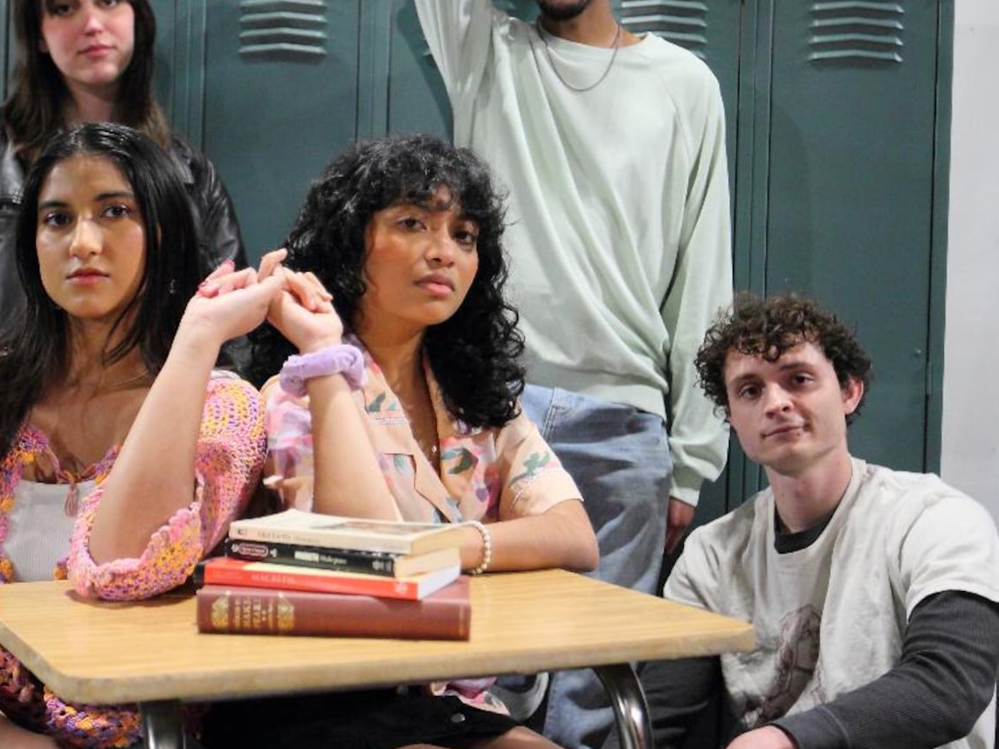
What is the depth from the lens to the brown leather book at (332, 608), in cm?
152.7
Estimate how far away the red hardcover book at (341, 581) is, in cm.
155.7
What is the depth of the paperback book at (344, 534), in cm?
159.5
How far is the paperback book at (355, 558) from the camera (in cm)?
157.8
